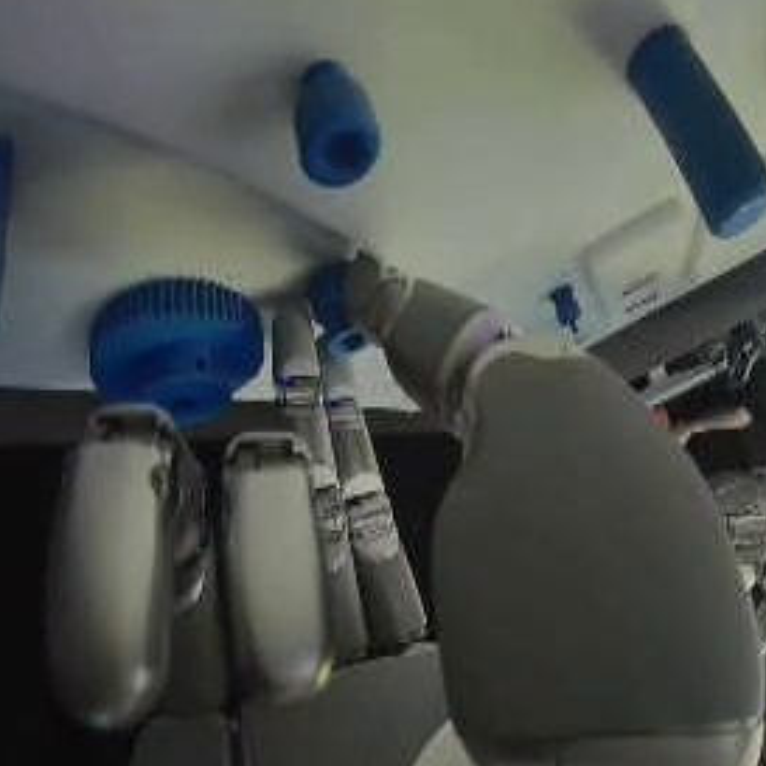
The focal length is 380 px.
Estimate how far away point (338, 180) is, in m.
0.056
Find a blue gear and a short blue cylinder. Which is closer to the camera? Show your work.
Blue gear: at (178, 340), depth: about 9.7 cm
Short blue cylinder: at (340, 122), depth: about 5.0 cm
Comparison: 5.0 < 9.7
Closer: short blue cylinder
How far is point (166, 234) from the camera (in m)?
0.075
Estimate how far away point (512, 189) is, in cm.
10.4
